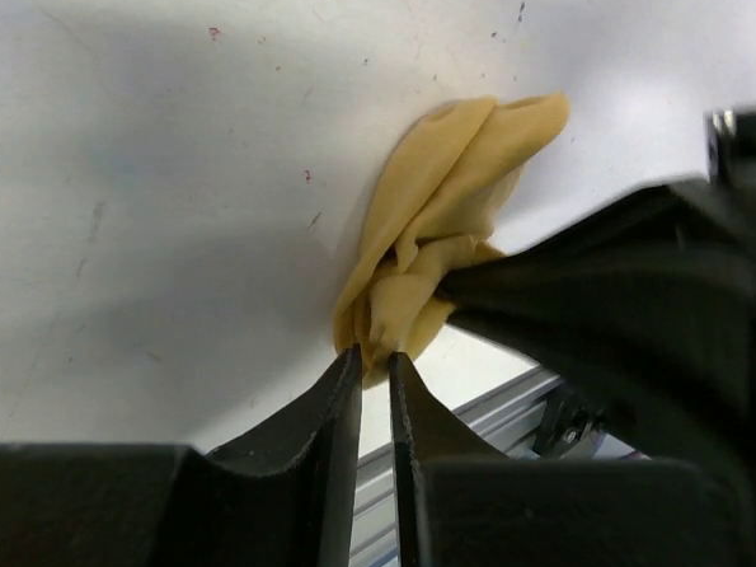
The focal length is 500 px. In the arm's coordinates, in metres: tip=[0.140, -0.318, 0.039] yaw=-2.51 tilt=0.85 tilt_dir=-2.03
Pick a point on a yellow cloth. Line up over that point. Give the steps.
Yellow cloth: pixel (452, 170)
Going straight down, the gripper lands at: (329, 329)
Gap right in the picture ≈ 0.038 m
Gap up in the picture ≈ 0.049 m
Picture right, in the arm's axes = (cos(yaw), sin(yaw)) = (cos(-2.51), sin(-2.51)) = (-0.807, -0.590)
Picture up, in the arm's axes = (-sin(yaw), cos(yaw)) = (0.590, -0.807)
Move = gap right × picture right + gap up × picture up = 0.038 × (-0.807, -0.590) + 0.049 × (0.590, -0.807) = (-0.002, -0.062) m
New position = tip + move = (0.140, -0.318) + (-0.002, -0.062) = (0.138, -0.380) m
Distance to move = √((-0.002)² + (-0.062)²) = 0.062 m
Lined up before moving (within 0.02 m)? 0.062 ≥ 0.02, so no
